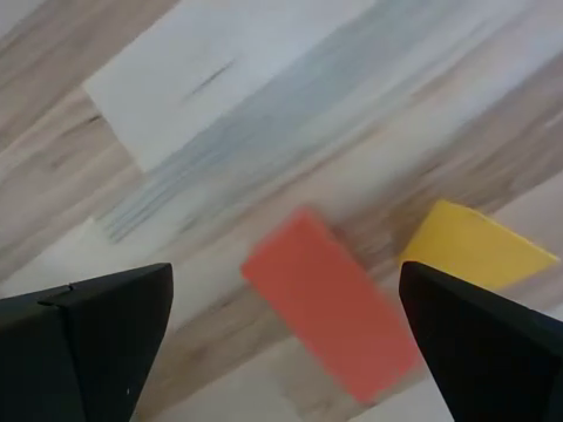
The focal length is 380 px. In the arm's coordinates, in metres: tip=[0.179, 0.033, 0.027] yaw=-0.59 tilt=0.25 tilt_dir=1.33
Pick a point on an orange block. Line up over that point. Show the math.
Orange block: at (304, 274)
Where the gripper would land: (287, 261)
Offset right in the image ≈ 0.006 m
Offset up in the image ≈ -0.004 m
Image right, in the arm's axes = (cos(yaw), sin(yaw)) = (cos(-0.59), sin(-0.59)) = (0.831, -0.556)
Image up, in the arm's axes = (-sin(yaw), cos(yaw)) = (0.556, 0.831)
Move = offset right × image right + offset up × image up = 0.006 × (0.831, -0.556) + (-0.004) × (0.556, 0.831) = (0.003, -0.007) m
Target = tip + move = (0.179, 0.033) + (0.003, -0.007) = (0.182, 0.026) m
Distance to move = √(0.003² + (-0.007)²) = 0.008 m
Lined up before moving (within 0.02 m)? 0.008 < 0.02, so yes
